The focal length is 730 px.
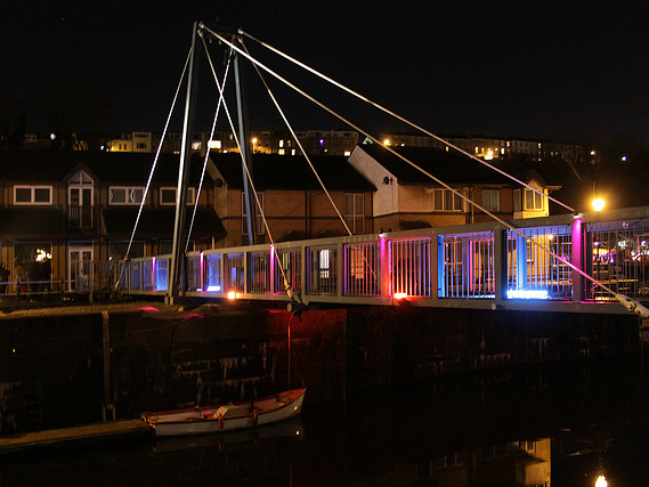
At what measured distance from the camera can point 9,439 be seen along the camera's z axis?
1927cm

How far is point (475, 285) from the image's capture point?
1462 centimetres

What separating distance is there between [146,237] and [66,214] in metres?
4.90

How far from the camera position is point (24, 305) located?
31.6 m

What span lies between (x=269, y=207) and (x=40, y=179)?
14.0 meters

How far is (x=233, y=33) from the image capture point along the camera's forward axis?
912 inches

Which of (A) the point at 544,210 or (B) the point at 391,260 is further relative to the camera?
(A) the point at 544,210

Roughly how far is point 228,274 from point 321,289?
5384 millimetres

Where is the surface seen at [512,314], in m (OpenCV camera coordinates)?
(9.15, 3.44, 35.50)

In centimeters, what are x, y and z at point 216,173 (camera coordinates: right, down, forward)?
(-708, -455, 4792)

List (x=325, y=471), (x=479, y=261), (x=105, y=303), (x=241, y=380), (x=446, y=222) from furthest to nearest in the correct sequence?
(x=446, y=222) → (x=105, y=303) → (x=241, y=380) → (x=325, y=471) → (x=479, y=261)

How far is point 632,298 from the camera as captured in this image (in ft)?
37.4

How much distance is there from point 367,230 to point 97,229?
1798cm

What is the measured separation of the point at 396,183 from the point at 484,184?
6.98m

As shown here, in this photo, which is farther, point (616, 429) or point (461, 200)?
point (461, 200)

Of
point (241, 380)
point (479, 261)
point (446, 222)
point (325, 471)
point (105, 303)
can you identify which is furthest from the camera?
point (446, 222)

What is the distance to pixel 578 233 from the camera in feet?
39.4

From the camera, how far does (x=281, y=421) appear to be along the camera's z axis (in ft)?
76.0

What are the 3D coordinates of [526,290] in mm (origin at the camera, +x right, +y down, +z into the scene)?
(3790, 878, 13704)

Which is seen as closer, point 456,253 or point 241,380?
point 456,253

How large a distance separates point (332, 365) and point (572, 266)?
15.5 m

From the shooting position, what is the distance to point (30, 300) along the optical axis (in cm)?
3602

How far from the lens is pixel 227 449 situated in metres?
21.0
